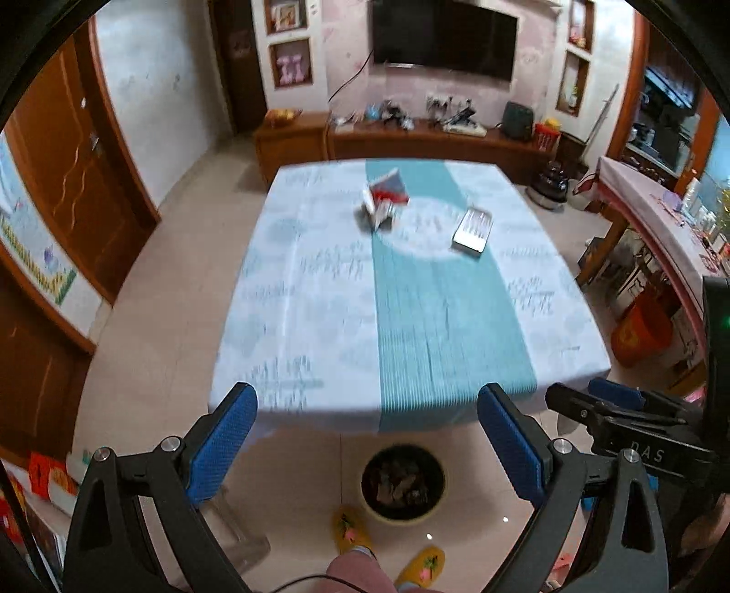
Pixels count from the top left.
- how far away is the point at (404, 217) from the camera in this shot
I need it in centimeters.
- Maybe 55.5 cm.
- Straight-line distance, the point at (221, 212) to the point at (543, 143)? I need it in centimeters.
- ~252.0 cm
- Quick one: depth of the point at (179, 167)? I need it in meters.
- Looks like 2.029 m.
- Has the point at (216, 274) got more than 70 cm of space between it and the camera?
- yes
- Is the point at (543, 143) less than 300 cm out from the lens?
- yes
